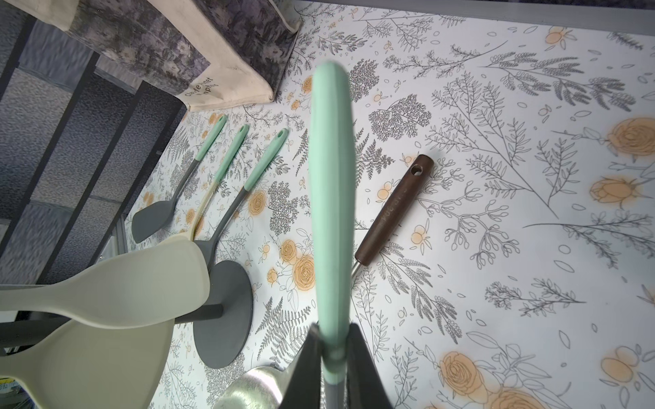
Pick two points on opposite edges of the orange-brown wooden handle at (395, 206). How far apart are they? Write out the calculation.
Physical span ≈ 11.8 cm
Endpoints: (360, 262), (428, 157)
Span in the image = √((428 − 360)² + (262 − 157)²) = 125 px
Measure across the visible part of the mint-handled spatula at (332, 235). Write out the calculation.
Physical span ≈ 1.2 cm
Endpoints: (313, 235), (353, 235)
Span in the image = 353 − 313 = 40 px
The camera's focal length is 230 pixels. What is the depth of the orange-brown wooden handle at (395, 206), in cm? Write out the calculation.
Distance = focal length × physical span / span in the image = 230 × 11.8 / 125 = 21.7 cm
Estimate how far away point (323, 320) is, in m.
0.078
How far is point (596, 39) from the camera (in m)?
0.187
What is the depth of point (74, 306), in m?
0.199
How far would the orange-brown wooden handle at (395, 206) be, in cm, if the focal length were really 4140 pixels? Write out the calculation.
Distance = focal length × physical span / span in the image = 4140 × 11.8 / 125 = 390.8 cm
